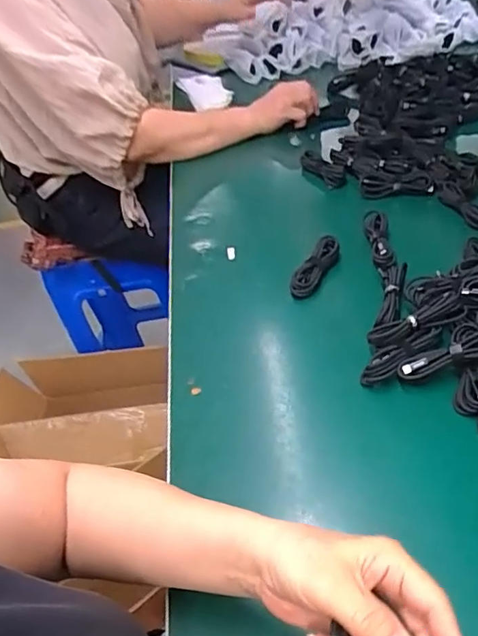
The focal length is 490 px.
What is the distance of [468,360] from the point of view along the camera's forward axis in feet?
1.559

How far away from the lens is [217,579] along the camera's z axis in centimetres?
28.6

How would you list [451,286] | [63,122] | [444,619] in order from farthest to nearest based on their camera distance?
[63,122] > [451,286] > [444,619]

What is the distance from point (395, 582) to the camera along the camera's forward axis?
0.222 m

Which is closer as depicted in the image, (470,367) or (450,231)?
(470,367)

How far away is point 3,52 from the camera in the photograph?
996 millimetres

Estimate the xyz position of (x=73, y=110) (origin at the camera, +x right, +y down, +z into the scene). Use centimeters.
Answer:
(-23.1, -28.9, 98.3)

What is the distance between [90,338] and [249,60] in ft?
2.404

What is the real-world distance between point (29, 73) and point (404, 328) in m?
0.731

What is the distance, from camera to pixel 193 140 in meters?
1.006

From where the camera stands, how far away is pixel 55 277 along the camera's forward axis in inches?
51.41

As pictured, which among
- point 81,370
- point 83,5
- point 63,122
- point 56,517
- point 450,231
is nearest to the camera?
point 56,517

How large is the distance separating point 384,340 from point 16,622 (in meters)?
0.422

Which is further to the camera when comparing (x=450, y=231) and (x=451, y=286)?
(x=450, y=231)

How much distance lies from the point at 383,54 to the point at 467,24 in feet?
0.885

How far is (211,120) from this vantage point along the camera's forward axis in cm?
104.6

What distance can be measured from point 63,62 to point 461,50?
846 mm

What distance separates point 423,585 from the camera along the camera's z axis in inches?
8.53

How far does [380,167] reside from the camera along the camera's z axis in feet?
2.851

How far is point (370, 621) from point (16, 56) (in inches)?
38.96

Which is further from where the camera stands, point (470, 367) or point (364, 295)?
point (364, 295)

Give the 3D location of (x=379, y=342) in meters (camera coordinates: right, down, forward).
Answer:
(0.159, 0.031, 0.537)

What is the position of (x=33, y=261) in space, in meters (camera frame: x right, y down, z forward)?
(-0.418, -0.082, 1.288)
